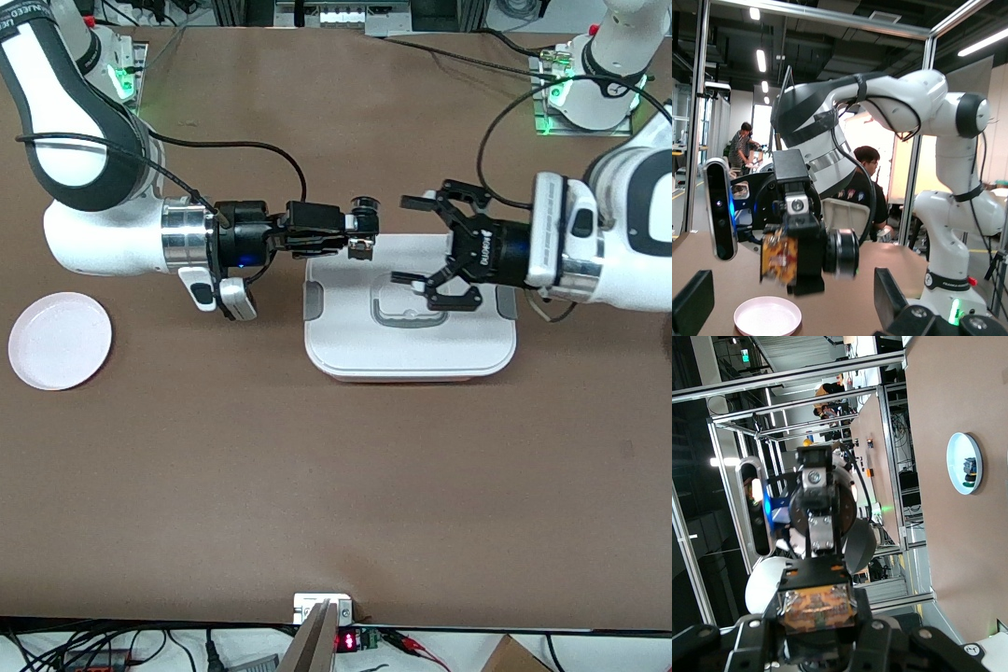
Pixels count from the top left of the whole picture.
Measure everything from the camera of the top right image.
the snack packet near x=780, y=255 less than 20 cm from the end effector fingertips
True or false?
true

